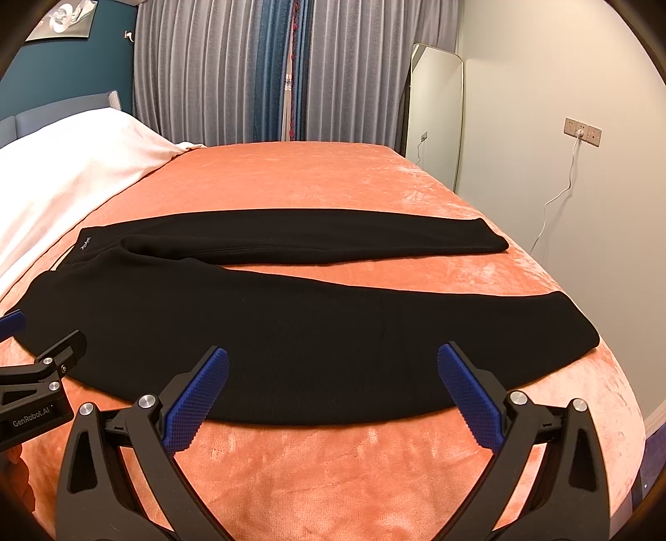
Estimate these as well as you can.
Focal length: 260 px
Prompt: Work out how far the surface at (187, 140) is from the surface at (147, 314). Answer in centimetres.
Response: Around 222.8 centimetres, point to point.

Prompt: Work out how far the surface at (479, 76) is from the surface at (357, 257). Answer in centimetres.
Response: Around 214.7 centimetres, point to point.

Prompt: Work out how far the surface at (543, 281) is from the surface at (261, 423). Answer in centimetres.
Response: Around 47.6 centimetres, point to point.

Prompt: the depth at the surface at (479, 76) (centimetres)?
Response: Approximately 134.9 centimetres.

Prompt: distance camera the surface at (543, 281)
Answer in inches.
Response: Roughly 13.4 inches.

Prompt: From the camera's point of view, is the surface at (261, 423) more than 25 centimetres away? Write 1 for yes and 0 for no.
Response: 0

